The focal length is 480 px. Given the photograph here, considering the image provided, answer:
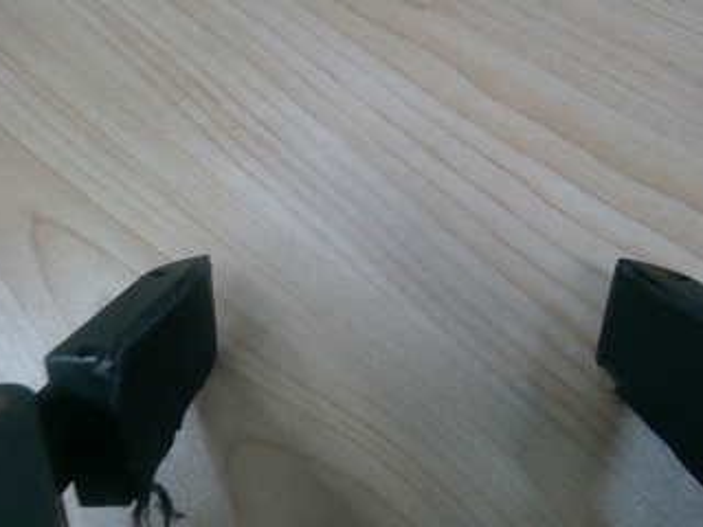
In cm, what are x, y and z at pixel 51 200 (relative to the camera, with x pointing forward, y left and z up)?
(13.5, 8.5, 1.8)

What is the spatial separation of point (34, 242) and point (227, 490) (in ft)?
0.276

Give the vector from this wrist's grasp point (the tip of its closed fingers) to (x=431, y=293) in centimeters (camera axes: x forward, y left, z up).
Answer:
(1.0, -1.0, 0.1)

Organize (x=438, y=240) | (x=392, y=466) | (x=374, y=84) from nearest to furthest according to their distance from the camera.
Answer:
(x=392, y=466)
(x=438, y=240)
(x=374, y=84)

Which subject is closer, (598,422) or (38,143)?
(598,422)

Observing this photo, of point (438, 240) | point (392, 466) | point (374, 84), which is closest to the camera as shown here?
point (392, 466)

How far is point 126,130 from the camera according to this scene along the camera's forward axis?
146 mm

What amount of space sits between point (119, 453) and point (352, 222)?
0.262 feet

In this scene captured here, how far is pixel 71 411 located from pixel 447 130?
120 mm

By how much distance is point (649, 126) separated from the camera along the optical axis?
0.143 meters

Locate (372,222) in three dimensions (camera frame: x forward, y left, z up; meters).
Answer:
(0.131, -0.006, 0.011)

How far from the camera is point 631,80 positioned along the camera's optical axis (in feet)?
0.496

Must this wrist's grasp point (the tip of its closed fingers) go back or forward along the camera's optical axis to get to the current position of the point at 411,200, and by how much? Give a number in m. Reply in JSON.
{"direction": "forward", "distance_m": 0.022}

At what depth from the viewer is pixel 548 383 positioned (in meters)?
0.112

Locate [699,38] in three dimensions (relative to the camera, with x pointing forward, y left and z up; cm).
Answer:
(15.8, -11.8, 7.6)

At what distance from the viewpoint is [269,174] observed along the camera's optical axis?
139 millimetres

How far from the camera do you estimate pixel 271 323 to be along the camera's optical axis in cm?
12.0

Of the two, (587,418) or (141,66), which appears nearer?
(587,418)

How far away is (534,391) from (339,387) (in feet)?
0.151

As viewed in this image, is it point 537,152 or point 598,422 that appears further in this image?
point 537,152

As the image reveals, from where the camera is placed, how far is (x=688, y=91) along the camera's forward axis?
14.9 centimetres

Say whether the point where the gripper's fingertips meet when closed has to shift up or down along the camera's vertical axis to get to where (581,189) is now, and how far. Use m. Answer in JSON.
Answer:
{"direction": "up", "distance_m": 0.030}

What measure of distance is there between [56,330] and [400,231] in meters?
0.090

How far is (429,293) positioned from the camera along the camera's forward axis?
0.122 metres

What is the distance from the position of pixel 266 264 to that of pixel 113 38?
104mm

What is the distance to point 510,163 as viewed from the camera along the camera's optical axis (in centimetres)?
13.9

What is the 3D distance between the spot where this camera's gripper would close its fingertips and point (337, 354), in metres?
0.020
